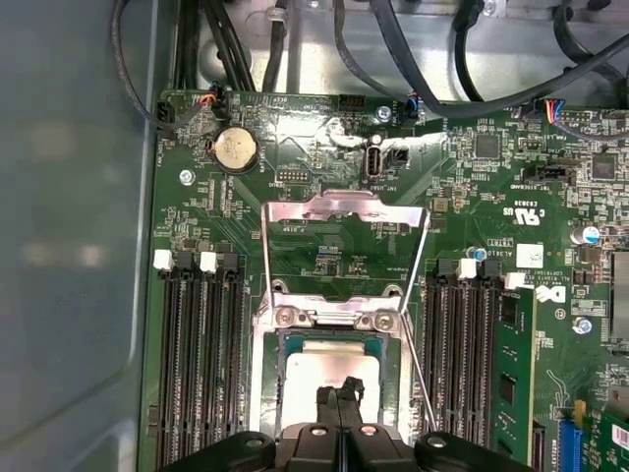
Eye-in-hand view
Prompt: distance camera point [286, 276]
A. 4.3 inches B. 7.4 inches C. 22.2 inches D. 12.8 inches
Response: B.

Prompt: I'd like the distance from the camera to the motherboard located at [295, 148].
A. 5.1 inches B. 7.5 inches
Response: B.

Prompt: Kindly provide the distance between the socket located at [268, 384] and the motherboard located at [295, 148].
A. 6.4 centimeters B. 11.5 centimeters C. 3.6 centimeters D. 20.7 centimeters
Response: B.

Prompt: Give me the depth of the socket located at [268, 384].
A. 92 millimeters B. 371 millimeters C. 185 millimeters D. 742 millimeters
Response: C.

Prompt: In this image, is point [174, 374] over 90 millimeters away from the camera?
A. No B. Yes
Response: B.

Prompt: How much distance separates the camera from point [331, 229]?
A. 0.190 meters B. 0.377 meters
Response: A.

